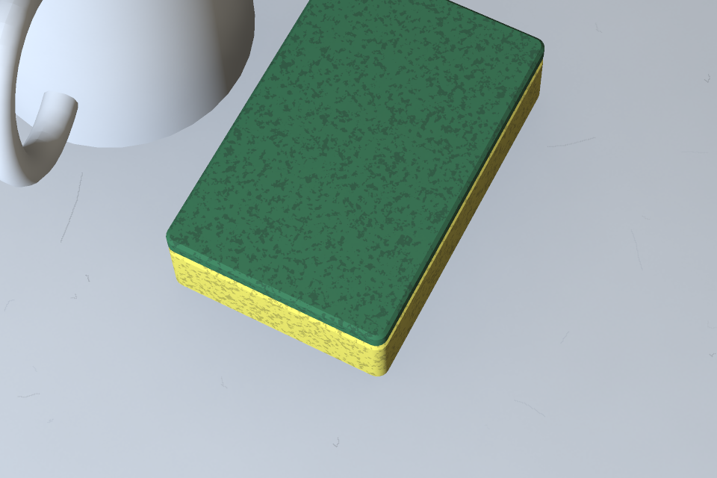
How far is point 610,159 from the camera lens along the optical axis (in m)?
0.580

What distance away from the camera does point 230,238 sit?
0.541 metres

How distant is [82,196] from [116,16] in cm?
7.3

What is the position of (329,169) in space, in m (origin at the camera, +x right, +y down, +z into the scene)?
(-0.008, -0.018, 0.549)

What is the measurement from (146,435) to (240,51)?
0.114 metres

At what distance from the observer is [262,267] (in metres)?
0.537

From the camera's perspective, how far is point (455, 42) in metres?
0.564

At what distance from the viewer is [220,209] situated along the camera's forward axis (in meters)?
0.544

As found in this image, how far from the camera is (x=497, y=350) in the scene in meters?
0.556

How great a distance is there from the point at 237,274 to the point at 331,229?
0.027m

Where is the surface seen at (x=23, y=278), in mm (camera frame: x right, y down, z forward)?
(-92, 11, 568)

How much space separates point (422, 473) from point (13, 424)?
0.110 m

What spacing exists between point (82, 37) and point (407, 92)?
0.090 meters

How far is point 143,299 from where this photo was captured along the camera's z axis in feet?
1.853

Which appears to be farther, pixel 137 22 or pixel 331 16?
pixel 331 16

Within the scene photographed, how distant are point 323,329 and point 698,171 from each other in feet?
0.391

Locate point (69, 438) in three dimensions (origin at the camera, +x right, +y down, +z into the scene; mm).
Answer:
(-77, 53, 548)

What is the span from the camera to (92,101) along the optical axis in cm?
56.1

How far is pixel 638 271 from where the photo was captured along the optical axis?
22.24 inches
